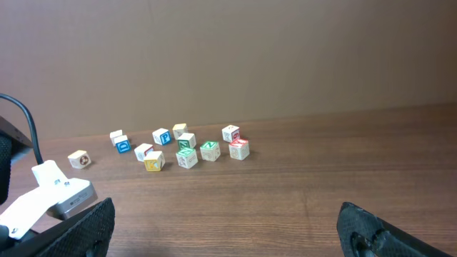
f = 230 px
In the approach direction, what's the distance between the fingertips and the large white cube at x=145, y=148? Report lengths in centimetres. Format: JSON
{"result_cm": 36.7}

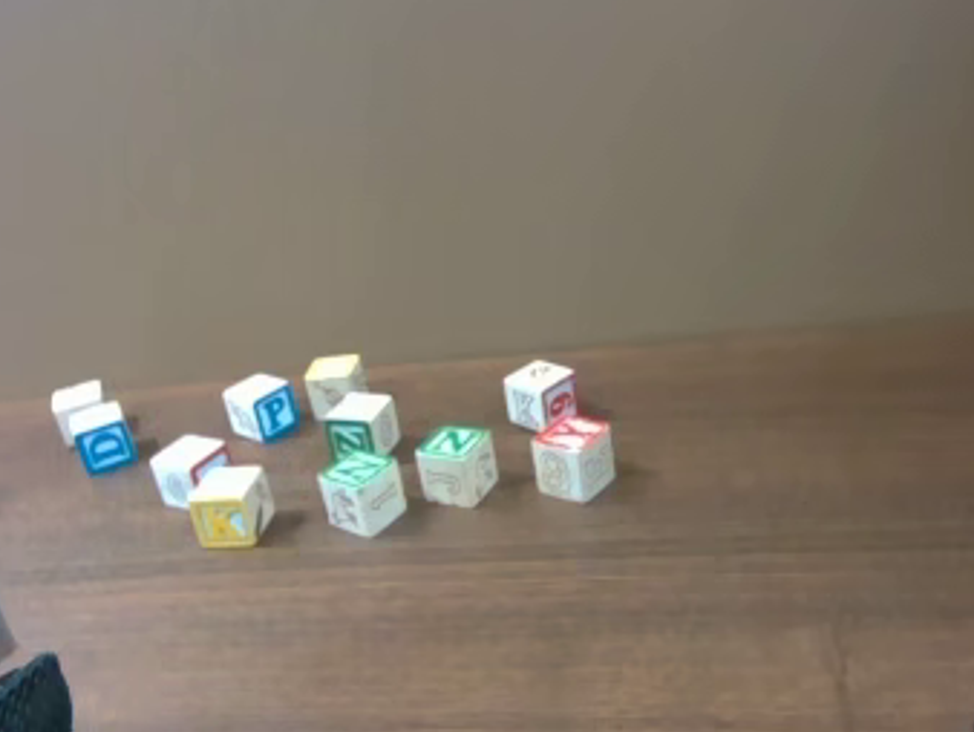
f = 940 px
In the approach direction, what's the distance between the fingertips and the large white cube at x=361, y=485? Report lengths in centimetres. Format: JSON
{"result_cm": 32.1}

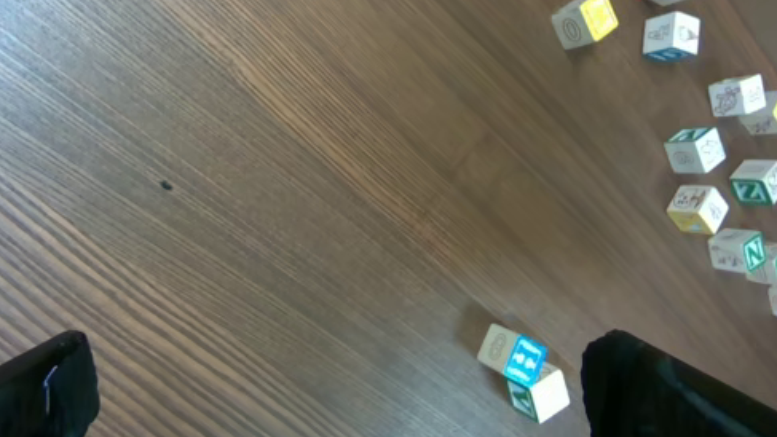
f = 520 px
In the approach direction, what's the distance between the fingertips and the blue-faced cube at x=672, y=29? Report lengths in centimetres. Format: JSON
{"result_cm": 35.6}

